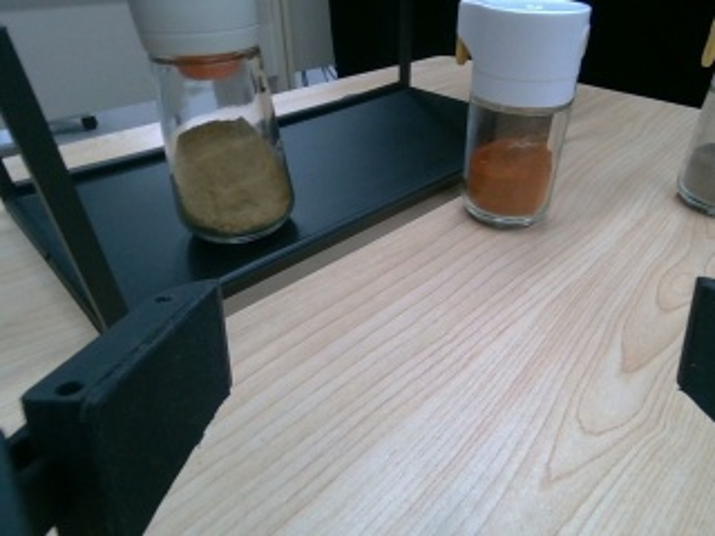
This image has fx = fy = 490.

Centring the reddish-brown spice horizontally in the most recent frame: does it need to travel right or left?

left

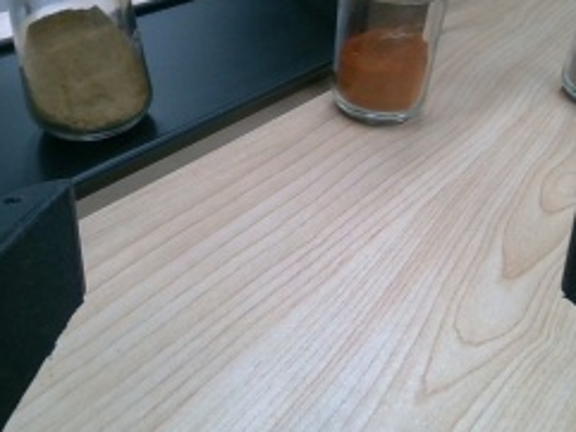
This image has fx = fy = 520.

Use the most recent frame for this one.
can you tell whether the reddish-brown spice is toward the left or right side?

right

